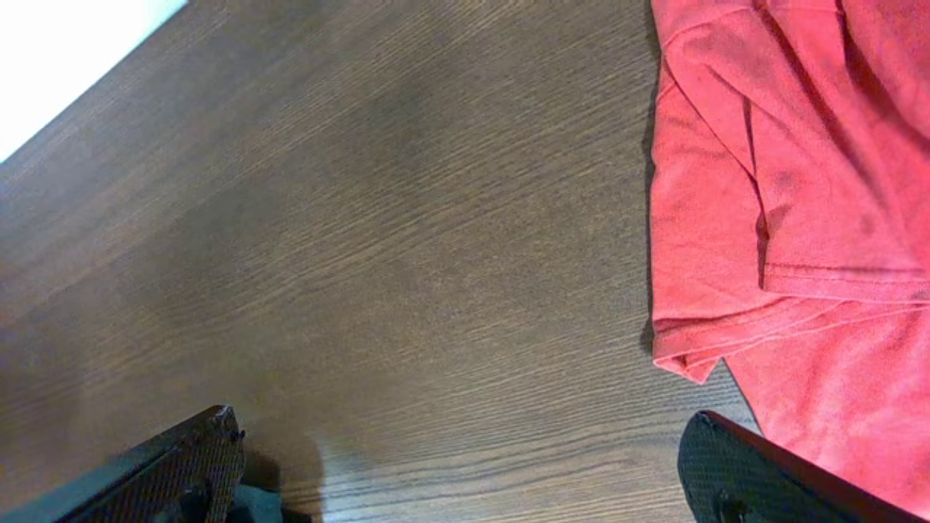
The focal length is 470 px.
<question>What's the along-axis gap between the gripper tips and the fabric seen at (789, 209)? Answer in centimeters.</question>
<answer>14.8</answer>
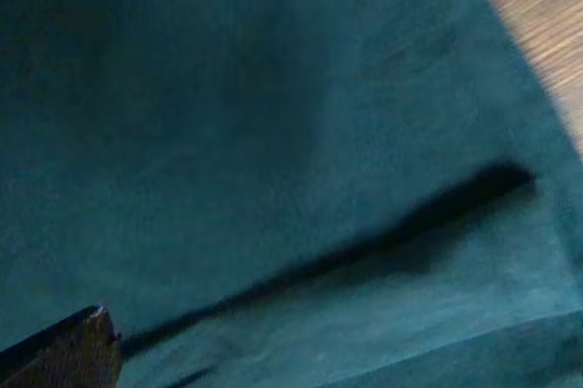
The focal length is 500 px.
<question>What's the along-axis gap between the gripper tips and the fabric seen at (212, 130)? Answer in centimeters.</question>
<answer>14.5</answer>
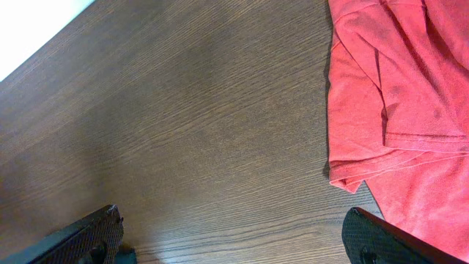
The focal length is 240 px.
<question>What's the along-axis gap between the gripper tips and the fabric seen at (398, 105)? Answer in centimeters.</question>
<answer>14.8</answer>
